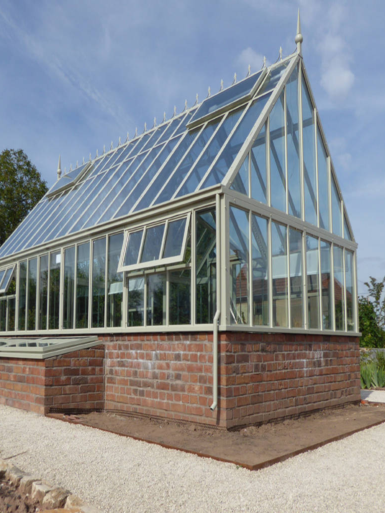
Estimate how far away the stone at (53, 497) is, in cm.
409.8
